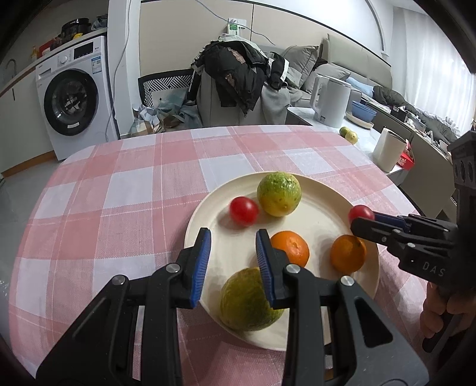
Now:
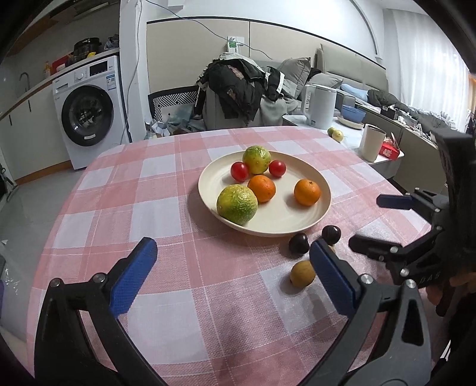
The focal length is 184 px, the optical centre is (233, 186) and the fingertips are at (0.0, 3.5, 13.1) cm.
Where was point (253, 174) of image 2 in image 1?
[268, 216]
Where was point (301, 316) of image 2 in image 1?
out of view
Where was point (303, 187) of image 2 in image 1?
[346, 250]
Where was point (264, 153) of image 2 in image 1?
[296, 191]
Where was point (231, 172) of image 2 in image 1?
[230, 210]
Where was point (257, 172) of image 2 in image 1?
[278, 215]
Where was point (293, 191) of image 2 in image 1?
[329, 249]
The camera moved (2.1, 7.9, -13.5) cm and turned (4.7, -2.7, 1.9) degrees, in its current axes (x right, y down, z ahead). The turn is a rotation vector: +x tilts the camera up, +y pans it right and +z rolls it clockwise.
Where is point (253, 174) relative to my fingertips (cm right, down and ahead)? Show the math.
In image 1: (268, 216)
Lens distortion: small
Corrected for the turn = (268, 216) rotated by (-4.7, 2.7, -1.9) degrees = (279, 231)
Disparity in y = 231 - 174 = 57 px
Pixels from centre = 231 - 186 = 45 px
Depth = (focal length × move down - pixels from centre × move ahead) / disparity = (184 × 7.9 - 45 × (-13.5)) / 57 = (1453.6 - (-607.5)) / 57 = 2061.1 / 57 = 36.2 cm
Right of the camera = (x - centre x) × depth / focal length = (253 - 233) × 36.2 / 184 = 3.9 cm
Down from the camera = (y - centre y) × depth / focal length = (174 - 186) × 36.2 / 184 = -2.4 cm
Offset = (right, down, depth) - fingertips = (3.9, -2.4, 36.2) - (0.0, 3.5, 13.1) = (3.9, -5.9, 23.1) cm
Is that point where the fingertips would close? no
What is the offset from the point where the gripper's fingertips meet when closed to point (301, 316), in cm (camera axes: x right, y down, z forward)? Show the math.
In image 1: out of view, so can't triangulate
Depth ≈ 15.9 cm
Right of the camera ≈ 7.7 cm
Down from the camera ≈ 14.7 cm
Offset = (right, down, depth) - fingertips = (7.7, 14.7, 15.9) - (0.0, 3.5, 13.1) = (7.7, 11.2, 2.8) cm
Is that point where the fingertips would close? no
